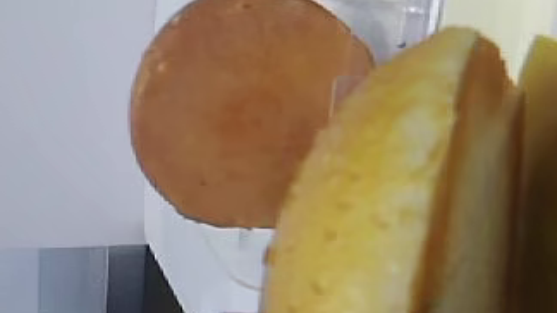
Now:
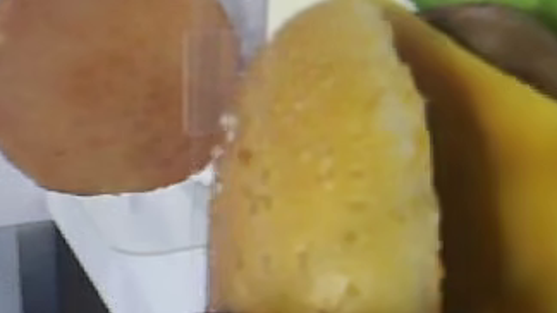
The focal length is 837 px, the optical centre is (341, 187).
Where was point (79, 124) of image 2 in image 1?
[223, 157]
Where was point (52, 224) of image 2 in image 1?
[146, 249]
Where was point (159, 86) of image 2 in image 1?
[302, 127]
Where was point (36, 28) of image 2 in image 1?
[197, 60]
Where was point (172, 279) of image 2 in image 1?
out of view
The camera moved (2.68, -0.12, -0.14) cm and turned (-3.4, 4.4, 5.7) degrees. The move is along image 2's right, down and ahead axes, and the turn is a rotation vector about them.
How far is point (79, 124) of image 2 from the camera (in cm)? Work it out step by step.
In image 1: (223, 157)
Lens distortion: small
Without the rotation = (223, 157) rotated by (3.4, -4.4, -5.7) degrees = (151, 122)
Disparity in x = 151 - 79 = 72 px
Pixels from centre = 151 - 341 = -190 px
Depth = (focal length * move right - pixels from centre * move ahead) / disparity = (837 * 2.68 - (-190) * (-0.14)) / 72 = (2243.16 - 26.6) / 72 = 2216.56 / 72 = 30.8 cm
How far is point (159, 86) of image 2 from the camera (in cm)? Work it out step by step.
In image 1: (302, 127)
Lens distortion: small
Without the rotation = (302, 127) rotated by (3.4, -4.4, -5.7) degrees = (229, 84)
Disparity in x = 229 - 159 = 70 px
Pixels from centre = 229 - 341 = -112 px
Depth = (focal length * move right - pixels from centre * move ahead) / disparity = (837 * 2.68 - (-112) * (-0.14)) / 70 = (2243.16 - 15.68) / 70 = 2227.48 / 70 = 31.8 cm
